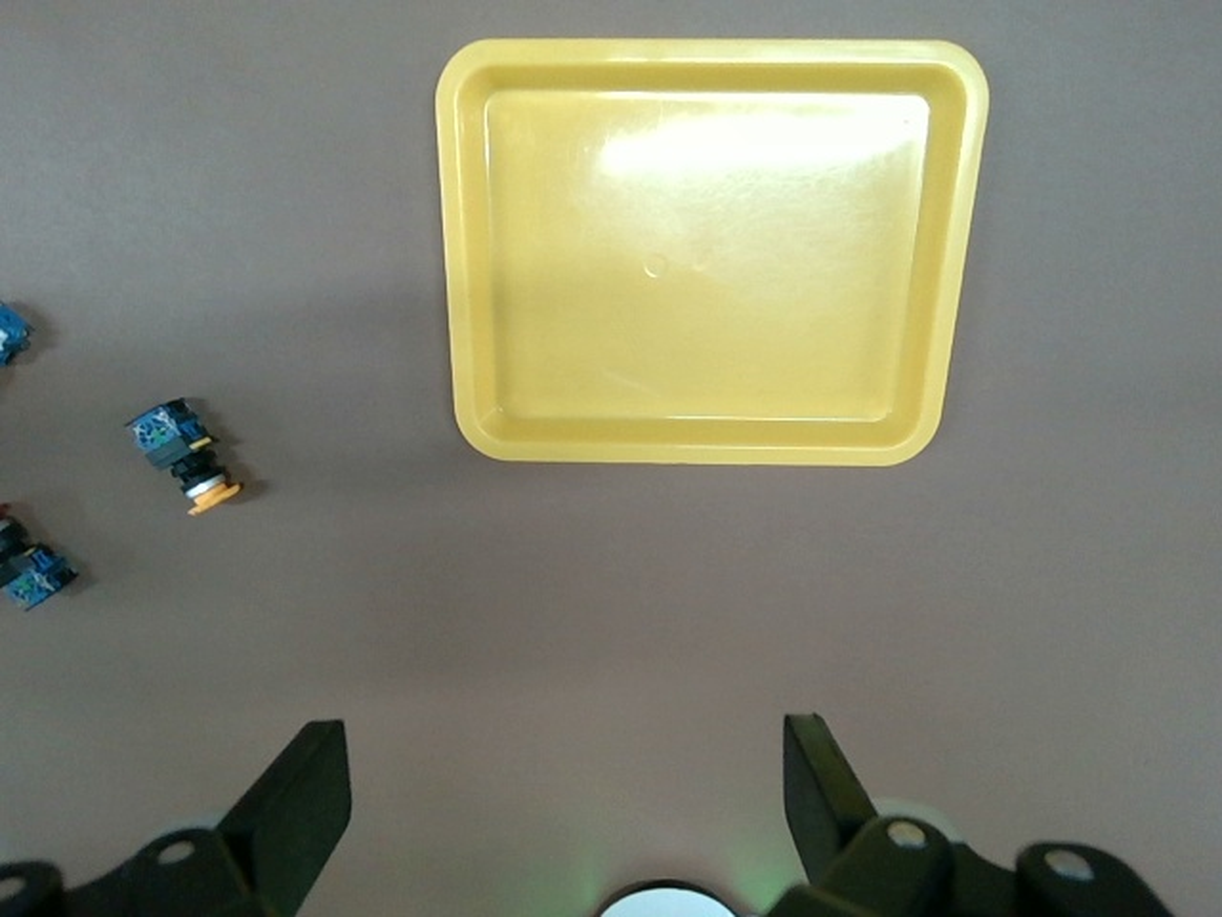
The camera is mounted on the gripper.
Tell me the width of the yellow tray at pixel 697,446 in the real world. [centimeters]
roughly 33.1 centimeters
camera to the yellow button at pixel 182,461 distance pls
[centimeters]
roughly 52.4 centimeters
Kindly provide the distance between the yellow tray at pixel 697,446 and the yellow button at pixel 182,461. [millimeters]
roughly 367 millimeters
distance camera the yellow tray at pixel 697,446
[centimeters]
roughly 51.0 centimeters
